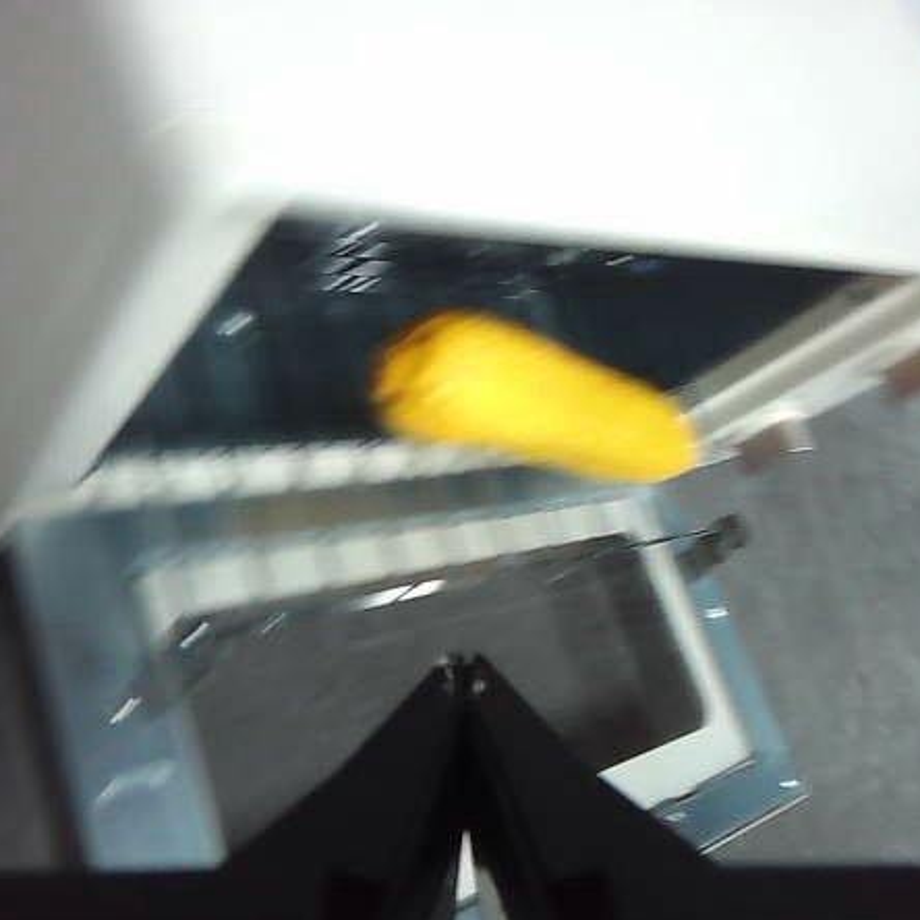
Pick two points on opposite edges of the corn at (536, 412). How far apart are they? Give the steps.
True span ≈ 3.8 cm
Edge pixels: (527, 460), (552, 340)
Span in the image = sqrt((552 - 527)^2 + (460 - 340)^2) = 123 px
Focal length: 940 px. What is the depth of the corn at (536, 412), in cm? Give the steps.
Distance from the camera = focal length * true span / span in the image = 940 * 3.8 / 123 = 29.0 cm
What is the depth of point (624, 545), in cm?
44.9
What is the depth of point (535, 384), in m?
0.283
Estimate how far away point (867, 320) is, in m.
0.345
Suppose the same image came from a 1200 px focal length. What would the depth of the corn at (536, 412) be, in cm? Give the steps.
Distance from the camera = focal length * true span / span in the image = 1200 * 3.8 / 123 = 37.1 cm
